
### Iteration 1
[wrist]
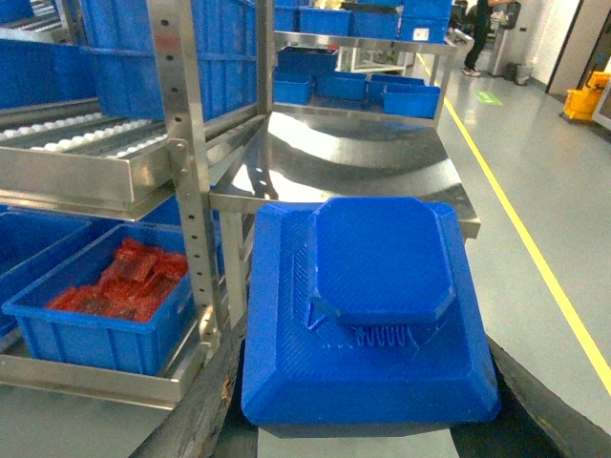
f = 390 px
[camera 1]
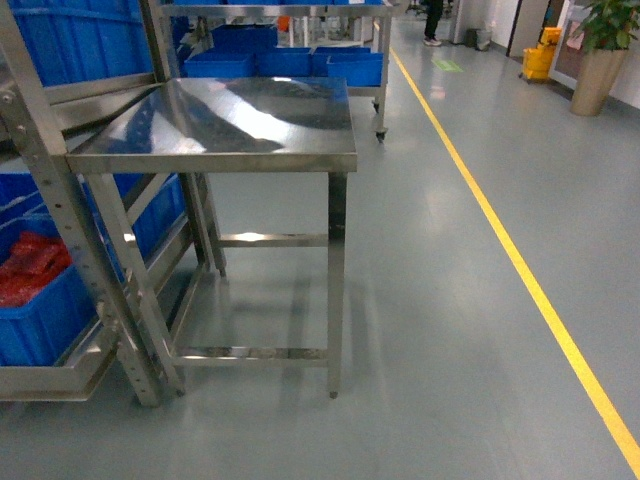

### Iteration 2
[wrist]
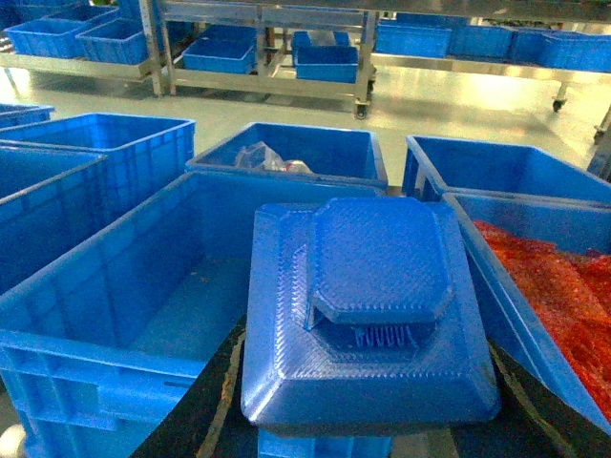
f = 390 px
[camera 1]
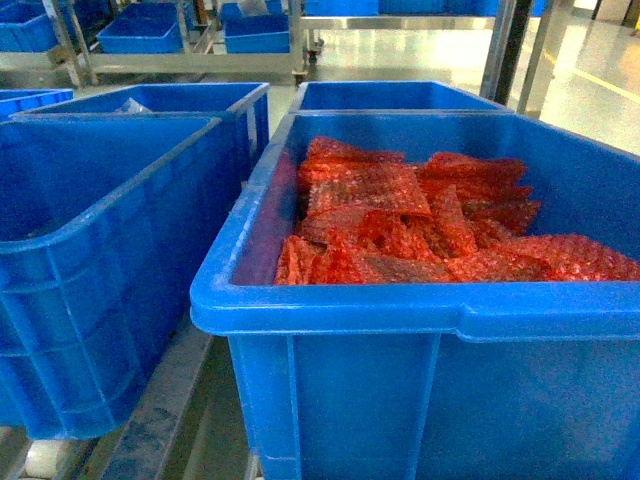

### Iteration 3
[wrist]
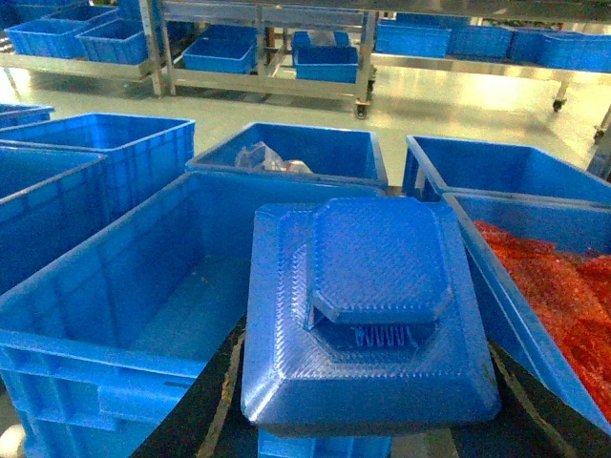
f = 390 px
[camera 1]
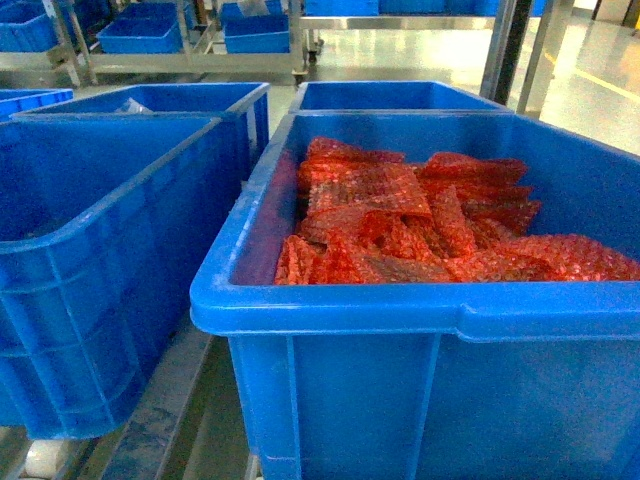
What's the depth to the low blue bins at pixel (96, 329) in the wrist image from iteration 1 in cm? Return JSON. {"estimate_cm": 84.7}
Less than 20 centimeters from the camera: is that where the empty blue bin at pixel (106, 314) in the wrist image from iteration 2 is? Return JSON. {"estimate": false}
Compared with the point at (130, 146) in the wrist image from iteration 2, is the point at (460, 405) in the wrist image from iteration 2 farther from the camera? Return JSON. {"estimate": false}
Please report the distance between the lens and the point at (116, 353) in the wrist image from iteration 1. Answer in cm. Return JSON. {"estimate_cm": 87.4}
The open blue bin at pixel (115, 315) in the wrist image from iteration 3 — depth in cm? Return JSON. {"estimate_cm": 42.9}
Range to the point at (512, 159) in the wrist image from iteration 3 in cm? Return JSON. {"estimate_cm": 101.9}
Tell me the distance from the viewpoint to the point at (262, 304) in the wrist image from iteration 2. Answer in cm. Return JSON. {"estimate_cm": 7.1}
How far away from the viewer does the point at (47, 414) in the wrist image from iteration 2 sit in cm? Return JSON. {"estimate_cm": 28.6}
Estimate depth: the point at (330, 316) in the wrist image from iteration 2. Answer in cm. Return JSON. {"estimate_cm": 6.3}
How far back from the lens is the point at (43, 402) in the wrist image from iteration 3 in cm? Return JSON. {"estimate_cm": 28.5}
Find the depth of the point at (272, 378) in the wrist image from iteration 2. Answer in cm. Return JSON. {"estimate_cm": 6.4}
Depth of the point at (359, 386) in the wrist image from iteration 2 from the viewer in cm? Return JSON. {"estimate_cm": 6.4}
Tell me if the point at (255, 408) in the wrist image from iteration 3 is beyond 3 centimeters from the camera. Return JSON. {"estimate": true}
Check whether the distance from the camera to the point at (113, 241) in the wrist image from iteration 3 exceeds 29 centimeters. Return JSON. {"estimate": true}
